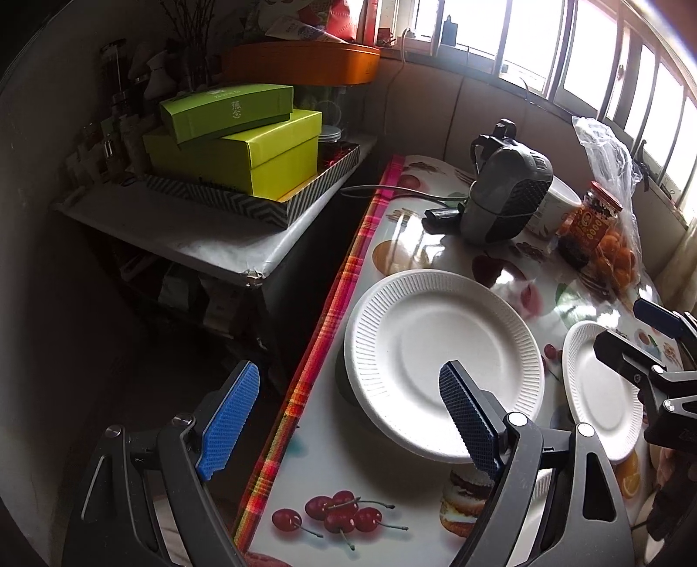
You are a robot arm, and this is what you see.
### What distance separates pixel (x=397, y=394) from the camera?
The depth is 17.5 centimeters.

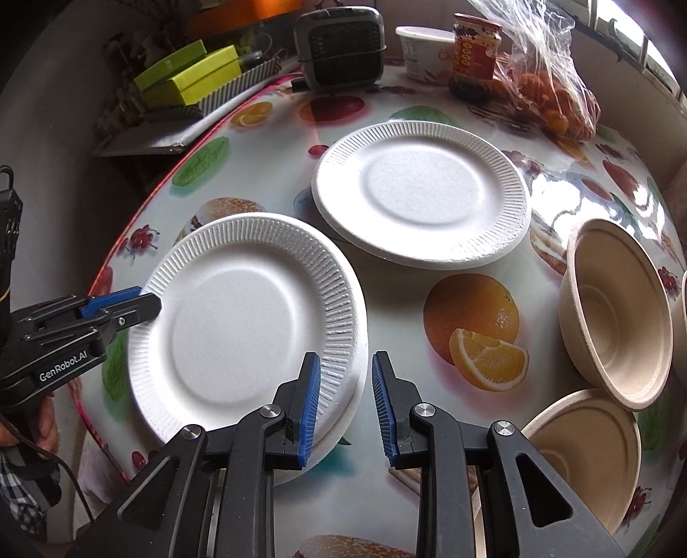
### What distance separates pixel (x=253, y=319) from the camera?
The depth is 16.0 centimeters.

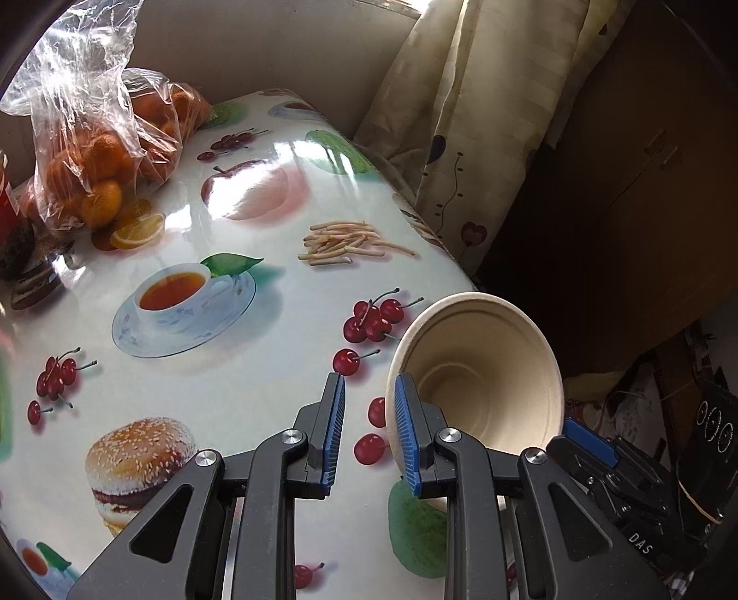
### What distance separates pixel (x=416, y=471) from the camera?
The depth is 7.1 centimeters.

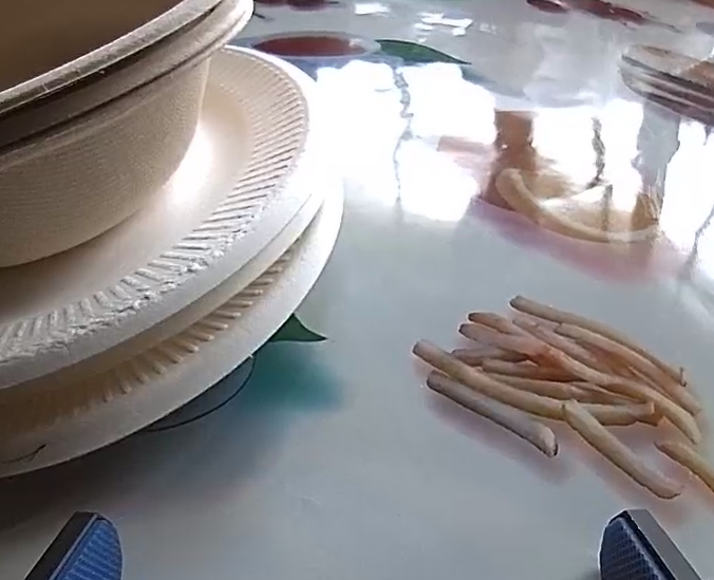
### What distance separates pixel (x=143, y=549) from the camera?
The depth is 11.5 centimeters.

